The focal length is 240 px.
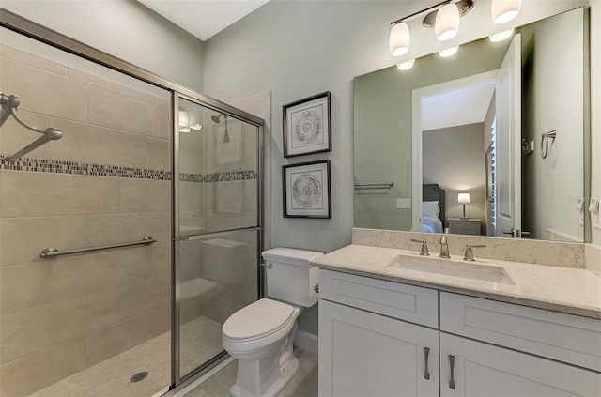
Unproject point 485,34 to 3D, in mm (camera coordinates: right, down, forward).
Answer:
(954, -849, 1239)

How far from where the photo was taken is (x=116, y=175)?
1.79 m

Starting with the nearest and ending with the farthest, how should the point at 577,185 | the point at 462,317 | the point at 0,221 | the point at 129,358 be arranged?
the point at 462,317, the point at 577,185, the point at 0,221, the point at 129,358

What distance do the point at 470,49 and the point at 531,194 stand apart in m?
0.80

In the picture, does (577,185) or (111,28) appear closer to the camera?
(577,185)

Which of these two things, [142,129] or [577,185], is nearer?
[577,185]

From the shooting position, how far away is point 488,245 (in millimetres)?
1215

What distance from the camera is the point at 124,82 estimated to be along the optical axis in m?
1.86

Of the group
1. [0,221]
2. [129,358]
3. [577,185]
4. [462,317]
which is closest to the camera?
[462,317]

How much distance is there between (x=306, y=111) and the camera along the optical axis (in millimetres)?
1814

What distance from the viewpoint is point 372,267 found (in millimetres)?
1068

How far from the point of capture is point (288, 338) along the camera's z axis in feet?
5.32

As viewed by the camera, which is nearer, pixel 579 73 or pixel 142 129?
pixel 579 73

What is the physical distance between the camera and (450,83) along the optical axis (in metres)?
1.33

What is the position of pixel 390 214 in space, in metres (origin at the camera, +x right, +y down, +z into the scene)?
(0.56, 0.10, 1.50)

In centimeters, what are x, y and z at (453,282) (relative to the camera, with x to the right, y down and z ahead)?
(56, 31, 88)

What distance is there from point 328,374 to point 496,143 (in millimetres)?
1420

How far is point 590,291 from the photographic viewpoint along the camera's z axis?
0.79 m

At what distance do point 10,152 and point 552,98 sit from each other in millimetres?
2804

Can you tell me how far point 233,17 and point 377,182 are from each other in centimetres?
203

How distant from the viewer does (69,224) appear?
1572mm

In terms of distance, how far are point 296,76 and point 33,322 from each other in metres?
2.36

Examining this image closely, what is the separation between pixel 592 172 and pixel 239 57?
249cm
